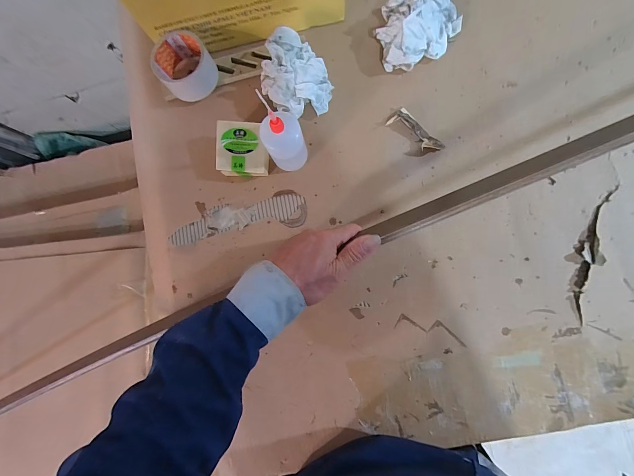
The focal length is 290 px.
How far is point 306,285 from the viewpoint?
31.1 centimetres

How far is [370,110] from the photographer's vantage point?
1.511ft

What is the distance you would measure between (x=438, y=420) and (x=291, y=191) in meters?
0.386

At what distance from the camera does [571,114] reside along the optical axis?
1.402ft

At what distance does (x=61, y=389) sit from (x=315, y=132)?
1.041m

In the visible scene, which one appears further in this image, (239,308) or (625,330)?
(625,330)

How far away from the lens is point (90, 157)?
1.174 meters

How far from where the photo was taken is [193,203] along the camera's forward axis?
1.536ft

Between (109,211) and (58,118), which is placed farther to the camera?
(58,118)

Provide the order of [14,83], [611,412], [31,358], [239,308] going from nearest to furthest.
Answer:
[239,308]
[611,412]
[31,358]
[14,83]

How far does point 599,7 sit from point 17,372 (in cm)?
152.2

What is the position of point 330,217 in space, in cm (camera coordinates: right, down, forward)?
(2.1, -3.1, 44.7)

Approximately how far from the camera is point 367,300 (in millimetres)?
427

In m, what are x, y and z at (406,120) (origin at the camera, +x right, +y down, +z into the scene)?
(0.134, -0.176, 0.439)

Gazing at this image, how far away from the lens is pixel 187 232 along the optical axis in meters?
0.462

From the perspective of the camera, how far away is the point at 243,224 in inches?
18.03

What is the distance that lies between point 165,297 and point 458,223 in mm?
468

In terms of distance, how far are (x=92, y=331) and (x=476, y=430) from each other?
0.996 meters

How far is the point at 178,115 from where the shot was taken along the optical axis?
49.6 centimetres

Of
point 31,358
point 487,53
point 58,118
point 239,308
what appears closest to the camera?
point 239,308

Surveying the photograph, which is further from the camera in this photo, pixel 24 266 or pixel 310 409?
pixel 24 266

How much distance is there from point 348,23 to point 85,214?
1098 millimetres

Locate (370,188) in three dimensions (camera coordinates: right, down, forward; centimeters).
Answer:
(8.1, -7.5, 44.8)
